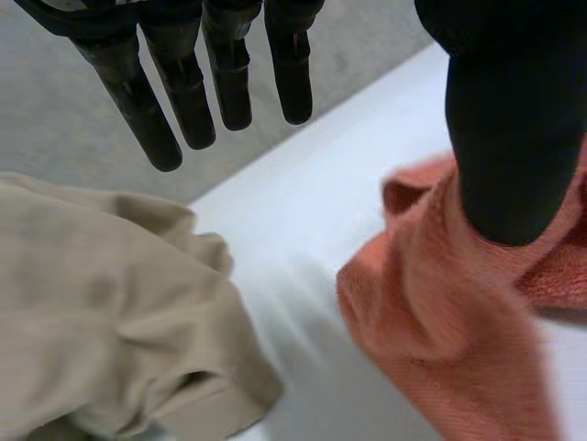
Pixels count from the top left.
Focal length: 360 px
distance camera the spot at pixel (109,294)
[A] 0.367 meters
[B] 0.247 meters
[B] 0.247 meters
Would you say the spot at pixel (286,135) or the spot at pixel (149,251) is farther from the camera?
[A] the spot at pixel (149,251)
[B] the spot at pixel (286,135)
[B] the spot at pixel (286,135)
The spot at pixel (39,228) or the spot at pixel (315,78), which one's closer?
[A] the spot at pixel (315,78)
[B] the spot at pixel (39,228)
[B] the spot at pixel (39,228)
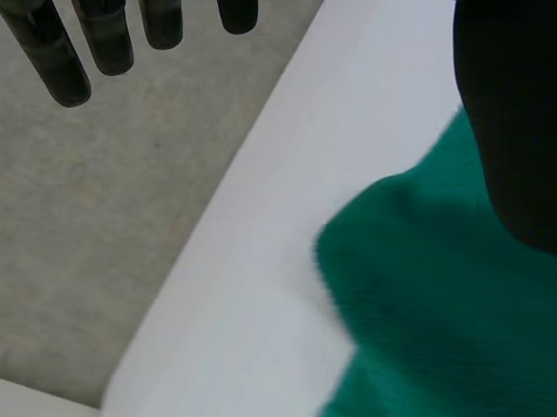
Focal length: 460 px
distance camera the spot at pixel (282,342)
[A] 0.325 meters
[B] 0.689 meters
[A] 0.325 meters
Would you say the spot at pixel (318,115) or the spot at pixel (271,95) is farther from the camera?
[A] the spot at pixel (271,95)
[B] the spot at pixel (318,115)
[A] the spot at pixel (271,95)
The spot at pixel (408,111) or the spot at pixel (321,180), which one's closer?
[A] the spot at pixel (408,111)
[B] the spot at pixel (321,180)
[A] the spot at pixel (408,111)
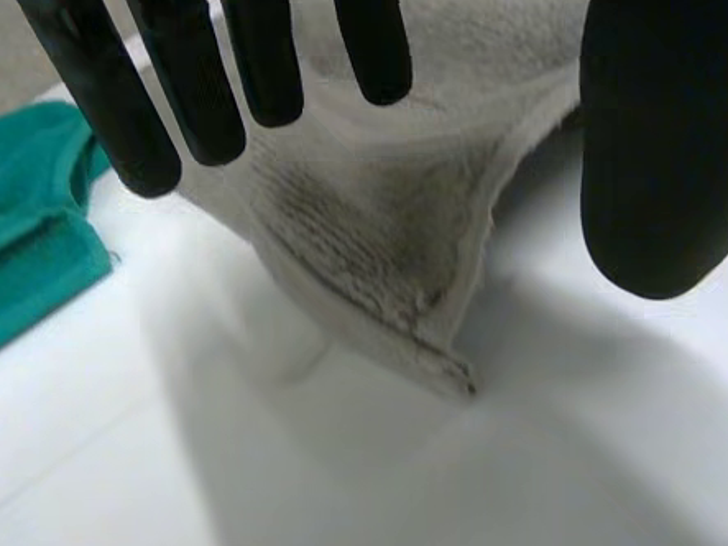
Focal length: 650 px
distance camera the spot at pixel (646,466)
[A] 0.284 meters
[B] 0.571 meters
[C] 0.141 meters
[C] 0.141 meters
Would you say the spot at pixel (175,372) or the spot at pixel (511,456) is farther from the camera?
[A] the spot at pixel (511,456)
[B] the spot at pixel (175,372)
[B] the spot at pixel (175,372)
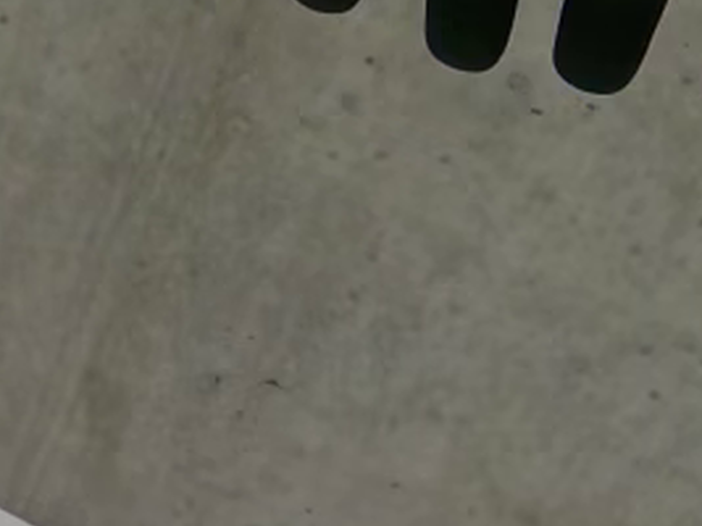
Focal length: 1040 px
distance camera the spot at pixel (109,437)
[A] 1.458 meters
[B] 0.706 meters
[B] 0.706 meters
